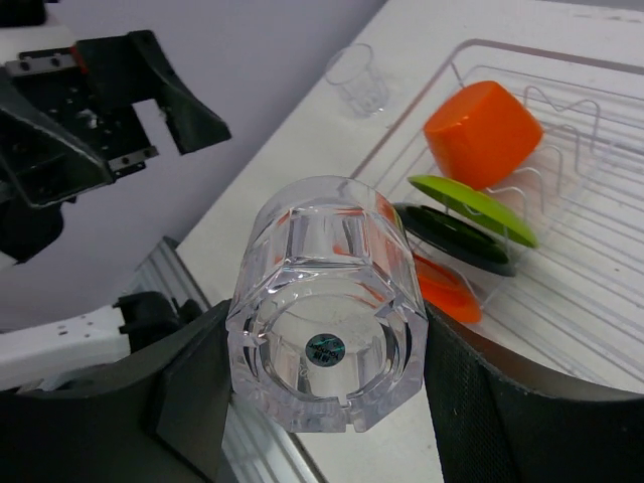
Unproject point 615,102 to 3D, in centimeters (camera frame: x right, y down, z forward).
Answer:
(33.5, -17.1, 46.0)

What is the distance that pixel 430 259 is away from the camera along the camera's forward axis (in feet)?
1.636

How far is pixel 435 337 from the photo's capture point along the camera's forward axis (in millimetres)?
117

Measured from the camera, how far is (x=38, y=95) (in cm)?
26.5

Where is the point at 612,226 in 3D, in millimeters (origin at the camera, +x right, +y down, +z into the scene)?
(296, -22, 410)

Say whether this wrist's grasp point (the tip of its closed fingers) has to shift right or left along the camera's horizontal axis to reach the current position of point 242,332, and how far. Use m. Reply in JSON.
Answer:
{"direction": "left", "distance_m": 0.025}

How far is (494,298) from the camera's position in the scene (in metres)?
0.441

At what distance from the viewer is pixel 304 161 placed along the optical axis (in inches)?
27.65

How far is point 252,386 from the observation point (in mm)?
126

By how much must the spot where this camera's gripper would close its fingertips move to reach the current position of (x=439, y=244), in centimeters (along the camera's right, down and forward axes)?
(10.2, -2.1, 21.5)

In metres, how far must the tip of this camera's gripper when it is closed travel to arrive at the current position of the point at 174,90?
0.228

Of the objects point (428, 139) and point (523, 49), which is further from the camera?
point (523, 49)

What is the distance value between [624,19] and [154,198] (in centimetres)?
78.7

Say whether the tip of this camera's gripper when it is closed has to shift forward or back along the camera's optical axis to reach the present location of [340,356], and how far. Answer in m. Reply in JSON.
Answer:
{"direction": "back", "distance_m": 0.023}

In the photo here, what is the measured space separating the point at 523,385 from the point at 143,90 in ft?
1.080

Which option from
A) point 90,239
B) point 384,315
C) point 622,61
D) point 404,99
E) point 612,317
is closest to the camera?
point 384,315

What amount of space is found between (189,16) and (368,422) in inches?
27.64

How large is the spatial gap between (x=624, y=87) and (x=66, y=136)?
56.6cm

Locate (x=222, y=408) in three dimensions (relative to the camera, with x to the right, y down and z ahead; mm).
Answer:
(-33, 49, 120)

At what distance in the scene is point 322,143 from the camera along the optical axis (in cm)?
69.7

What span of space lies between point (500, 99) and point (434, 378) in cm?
36.6

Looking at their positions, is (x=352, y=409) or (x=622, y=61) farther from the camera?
(x=622, y=61)

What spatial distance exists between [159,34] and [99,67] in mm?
411

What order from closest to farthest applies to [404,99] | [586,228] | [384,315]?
1. [384,315]
2. [586,228]
3. [404,99]

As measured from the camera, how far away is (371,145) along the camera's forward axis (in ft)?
2.071

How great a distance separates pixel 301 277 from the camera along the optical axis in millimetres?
113

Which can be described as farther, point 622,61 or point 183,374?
point 622,61
